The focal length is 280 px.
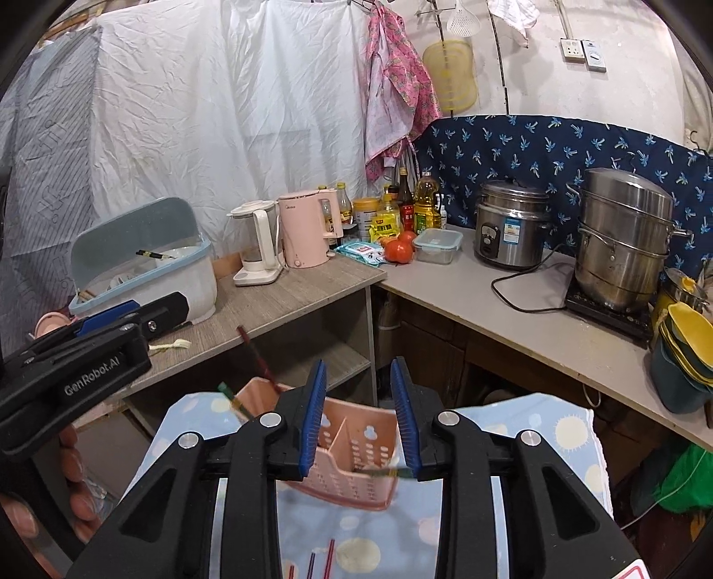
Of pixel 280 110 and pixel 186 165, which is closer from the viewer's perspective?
pixel 186 165

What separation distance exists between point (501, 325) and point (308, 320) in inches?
30.84

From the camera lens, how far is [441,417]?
0.240 ft

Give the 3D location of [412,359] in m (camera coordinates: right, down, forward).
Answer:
(0.203, 0.228, 1.018)

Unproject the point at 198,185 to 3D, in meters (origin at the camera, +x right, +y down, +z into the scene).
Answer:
(-0.493, -0.353, 0.696)

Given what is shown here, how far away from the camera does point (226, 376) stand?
0.891 metres

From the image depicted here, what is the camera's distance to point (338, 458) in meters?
0.272

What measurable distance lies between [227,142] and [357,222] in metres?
0.552

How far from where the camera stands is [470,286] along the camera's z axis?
2.362 feet

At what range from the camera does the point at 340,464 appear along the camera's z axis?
278mm

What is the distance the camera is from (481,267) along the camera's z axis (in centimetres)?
82.4

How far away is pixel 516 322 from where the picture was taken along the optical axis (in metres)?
0.557

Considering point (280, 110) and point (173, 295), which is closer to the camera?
point (173, 295)

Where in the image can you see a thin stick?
(379, 471)

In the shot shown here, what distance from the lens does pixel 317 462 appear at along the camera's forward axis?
0.245 meters

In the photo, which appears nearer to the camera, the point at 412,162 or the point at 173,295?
the point at 173,295

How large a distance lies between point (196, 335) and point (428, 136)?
3.966 ft

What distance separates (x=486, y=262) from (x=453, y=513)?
3.032 ft
